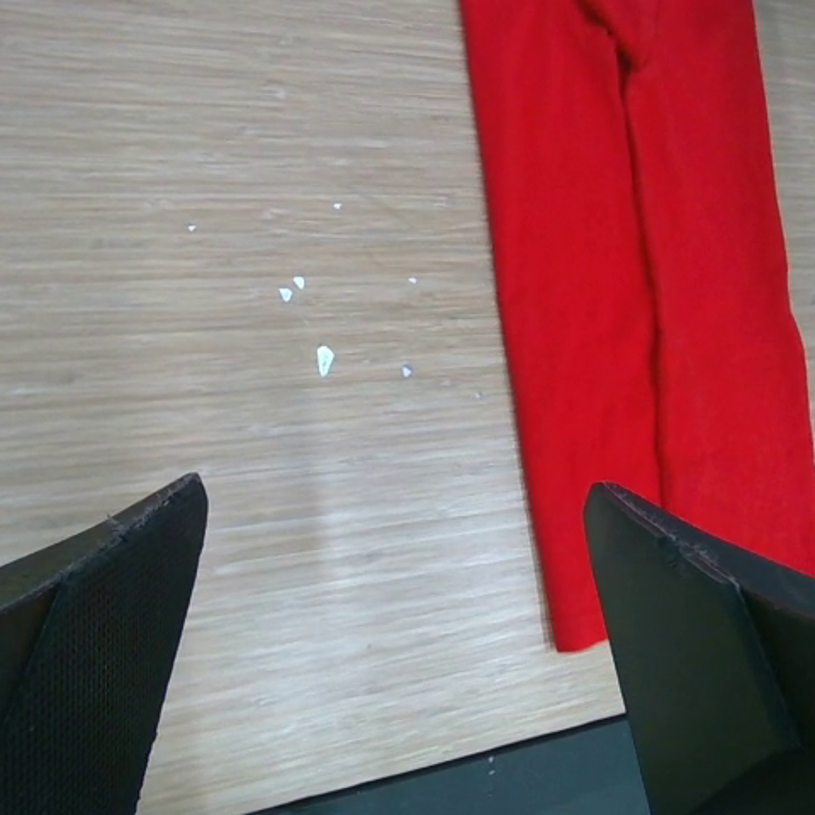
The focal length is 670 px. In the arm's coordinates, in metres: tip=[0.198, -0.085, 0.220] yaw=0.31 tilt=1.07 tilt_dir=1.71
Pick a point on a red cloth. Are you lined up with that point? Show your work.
Red cloth: pixel (654, 347)
Spot straight below the gripper: (287, 511)
Gap right in the image ≈ 0.229 m
Gap up in the image ≈ 0.103 m
Image right, in the arm's axes = (cos(yaw), sin(yaw)) = (cos(0.31), sin(0.31)) = (0.952, 0.305)
Image up, in the arm's axes = (-sin(yaw), cos(yaw)) = (-0.305, 0.952)
Move = gap right × image right + gap up × image up = 0.229 × (0.952, 0.305) + 0.103 × (-0.305, 0.952) = (0.187, 0.168) m
Goal = tip + move = (0.198, -0.085) + (0.187, 0.168) = (0.385, 0.083) m
Length of the move = √(0.187² + 0.168²) = 0.251 m
Lined up (within 0.02 m)? 0.251 ≥ 0.02, so no
